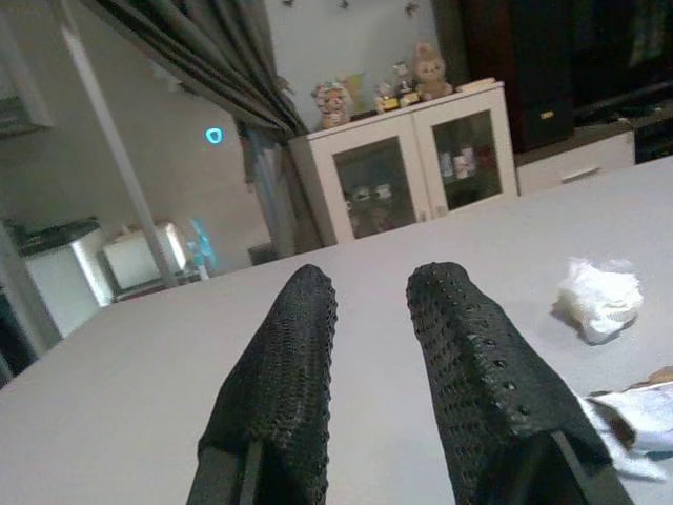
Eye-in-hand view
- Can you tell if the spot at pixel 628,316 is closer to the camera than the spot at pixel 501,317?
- no
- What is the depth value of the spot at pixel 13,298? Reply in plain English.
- The depth of the spot at pixel 13,298 is 1125 mm.
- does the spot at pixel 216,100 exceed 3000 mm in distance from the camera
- no
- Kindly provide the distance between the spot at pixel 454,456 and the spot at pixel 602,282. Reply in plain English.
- The actual distance between the spot at pixel 454,456 and the spot at pixel 602,282 is close to 288 mm.
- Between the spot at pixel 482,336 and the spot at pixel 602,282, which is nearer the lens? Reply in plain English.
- Depth-wise, of the spot at pixel 602,282 and the spot at pixel 482,336, the nearer is the spot at pixel 482,336.
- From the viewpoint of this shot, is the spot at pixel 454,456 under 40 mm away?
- no
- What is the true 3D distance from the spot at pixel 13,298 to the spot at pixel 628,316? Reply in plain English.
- The distance of the spot at pixel 13,298 from the spot at pixel 628,316 is about 1365 mm.
